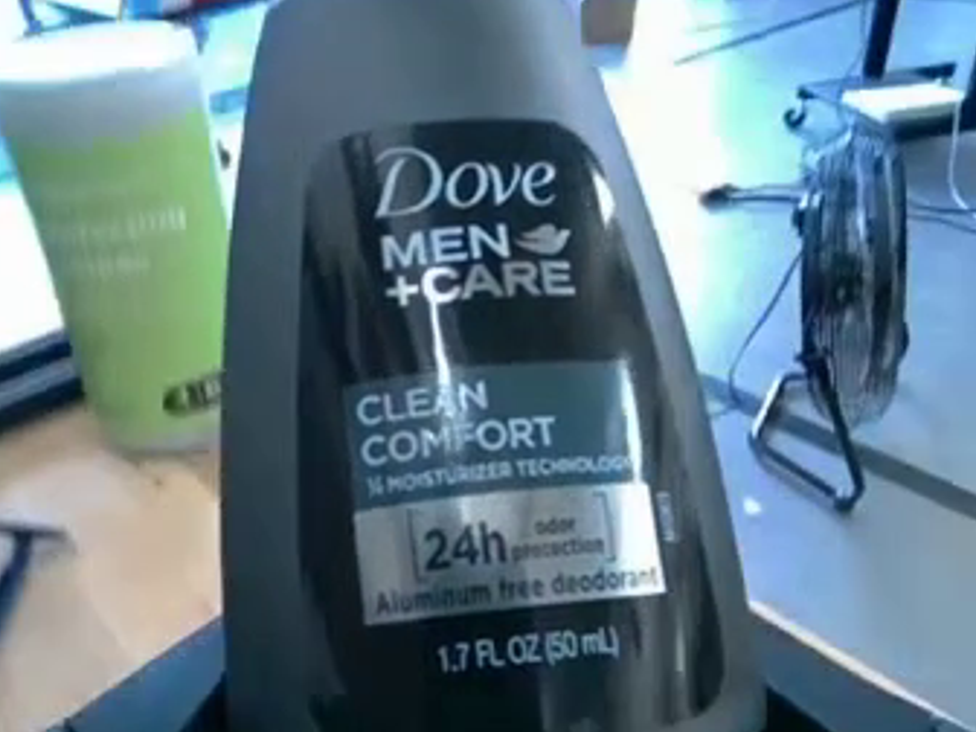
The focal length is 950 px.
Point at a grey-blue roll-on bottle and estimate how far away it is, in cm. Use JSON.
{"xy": [498, 695], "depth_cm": 6.9}
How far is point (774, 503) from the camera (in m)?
1.743
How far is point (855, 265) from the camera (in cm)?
165.5
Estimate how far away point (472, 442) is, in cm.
7.3
